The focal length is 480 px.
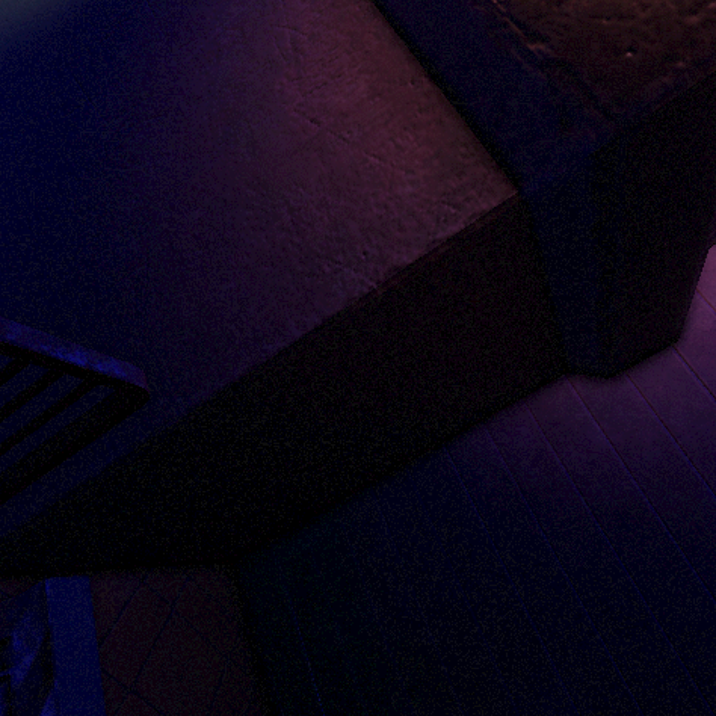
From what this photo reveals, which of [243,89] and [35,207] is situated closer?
[243,89]

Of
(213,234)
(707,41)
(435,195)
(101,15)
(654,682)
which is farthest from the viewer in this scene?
(101,15)

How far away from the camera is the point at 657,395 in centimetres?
450

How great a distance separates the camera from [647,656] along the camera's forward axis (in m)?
3.84

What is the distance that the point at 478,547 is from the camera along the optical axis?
15.7 feet

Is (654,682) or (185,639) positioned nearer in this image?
(654,682)

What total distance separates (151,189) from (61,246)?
1.04 meters

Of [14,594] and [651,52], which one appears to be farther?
[14,594]

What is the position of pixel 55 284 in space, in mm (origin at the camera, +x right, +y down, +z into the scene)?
(-2477, -581, 4261)

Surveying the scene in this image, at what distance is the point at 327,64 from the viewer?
11.7ft

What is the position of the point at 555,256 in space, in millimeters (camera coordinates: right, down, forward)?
(1219, -615, 2931)

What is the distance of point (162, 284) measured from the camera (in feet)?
11.9

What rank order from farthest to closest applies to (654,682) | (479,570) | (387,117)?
(479,570), (654,682), (387,117)

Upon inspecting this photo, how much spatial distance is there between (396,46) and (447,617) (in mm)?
4931

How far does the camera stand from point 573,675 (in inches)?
159

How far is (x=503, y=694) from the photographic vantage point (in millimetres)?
4247

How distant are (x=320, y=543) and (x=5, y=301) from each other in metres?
3.93

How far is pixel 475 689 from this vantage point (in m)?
4.37

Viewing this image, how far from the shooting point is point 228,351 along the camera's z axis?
3.10 metres

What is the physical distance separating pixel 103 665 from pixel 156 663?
537mm

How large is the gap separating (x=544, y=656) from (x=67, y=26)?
819cm

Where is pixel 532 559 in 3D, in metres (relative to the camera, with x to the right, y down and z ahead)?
(1.73, 2.00, 4.52)

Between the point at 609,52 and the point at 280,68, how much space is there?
8.21 feet
